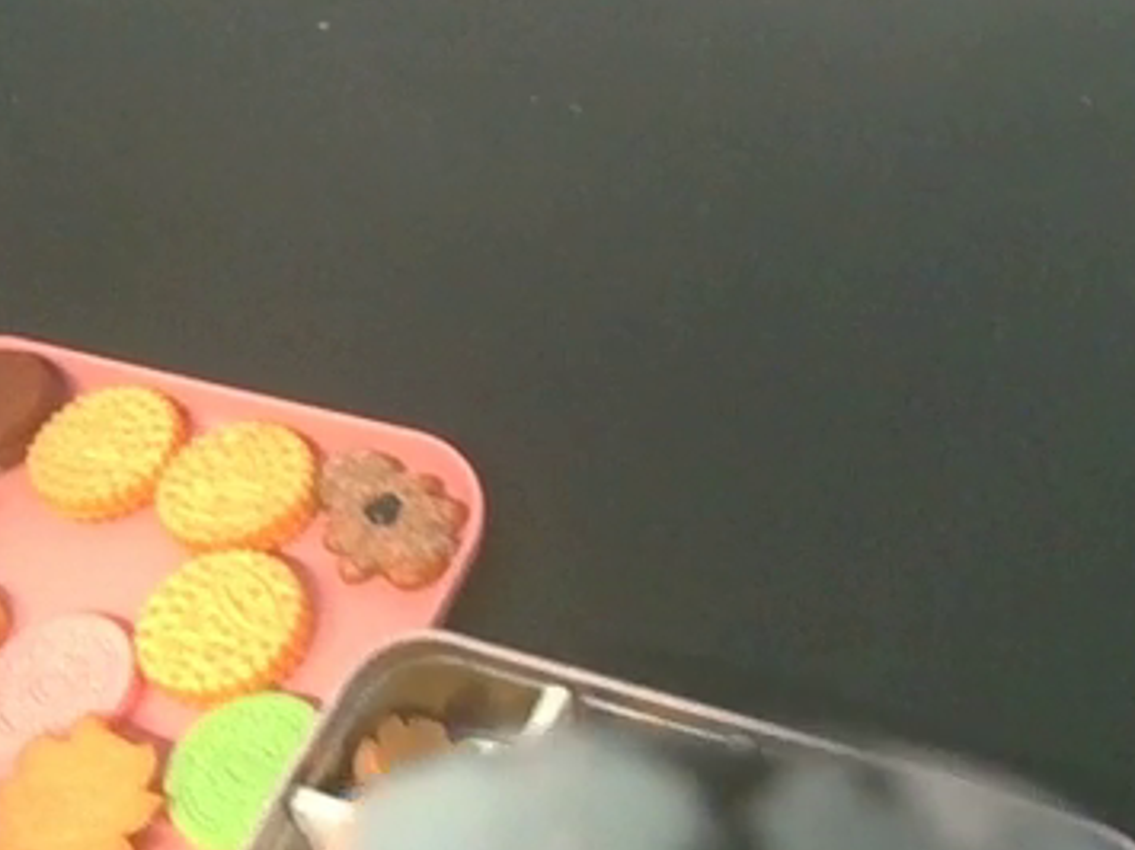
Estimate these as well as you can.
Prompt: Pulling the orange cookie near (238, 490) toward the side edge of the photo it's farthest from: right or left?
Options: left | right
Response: right

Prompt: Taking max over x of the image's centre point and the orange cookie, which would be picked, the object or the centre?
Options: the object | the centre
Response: the centre

